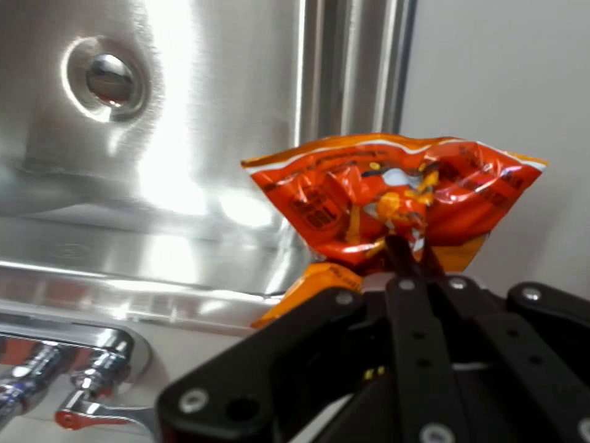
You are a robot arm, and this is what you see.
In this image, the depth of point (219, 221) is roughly 0.38 meters.
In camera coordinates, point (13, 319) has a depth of 0.36 meters.
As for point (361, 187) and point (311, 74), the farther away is point (311, 74).
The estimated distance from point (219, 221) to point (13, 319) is 0.17 meters.
